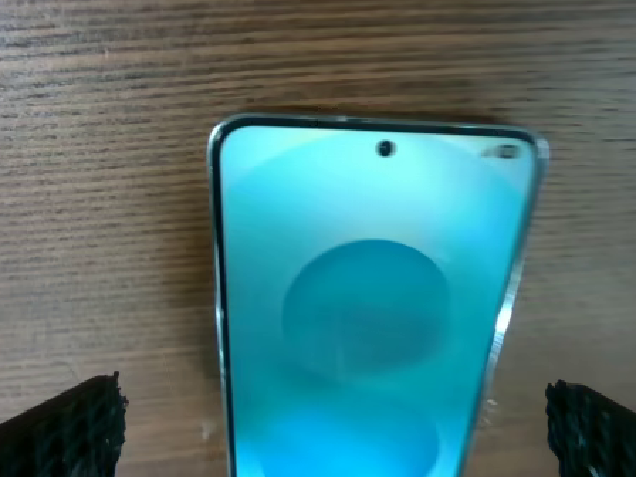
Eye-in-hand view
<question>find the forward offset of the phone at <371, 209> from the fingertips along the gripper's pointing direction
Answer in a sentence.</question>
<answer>To be level with the phone at <371, 209>, the gripper must still advance 26 mm.</answer>
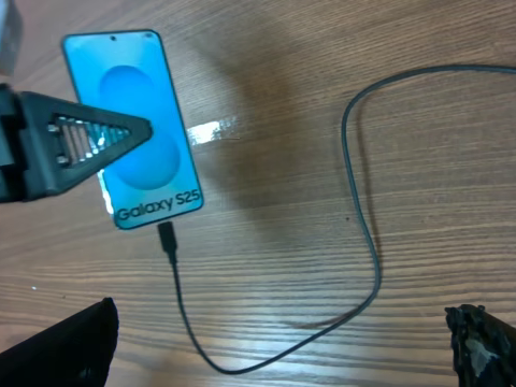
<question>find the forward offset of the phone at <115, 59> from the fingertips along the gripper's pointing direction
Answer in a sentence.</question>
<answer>To be level with the phone at <115, 59>, the gripper must still advance 192 mm.</answer>
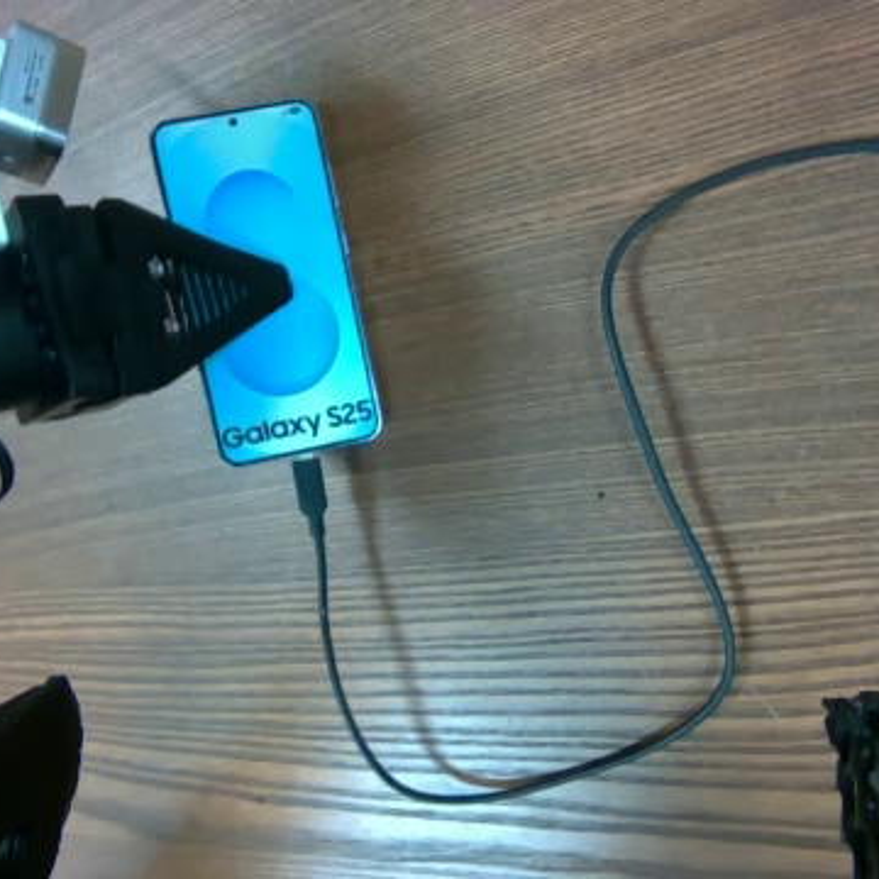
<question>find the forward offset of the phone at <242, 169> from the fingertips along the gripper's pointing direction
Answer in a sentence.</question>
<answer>To be level with the phone at <242, 169>, the gripper must still advance 262 mm.</answer>
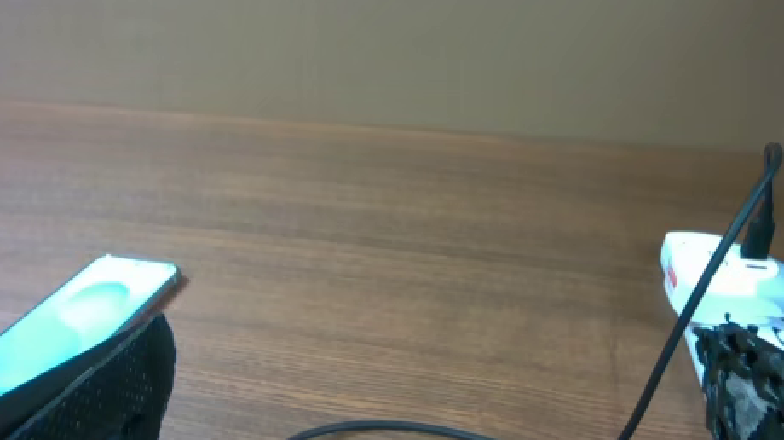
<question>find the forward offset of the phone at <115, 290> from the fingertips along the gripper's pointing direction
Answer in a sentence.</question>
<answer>To be level with the phone at <115, 290>, the gripper must still advance 223 mm.</answer>
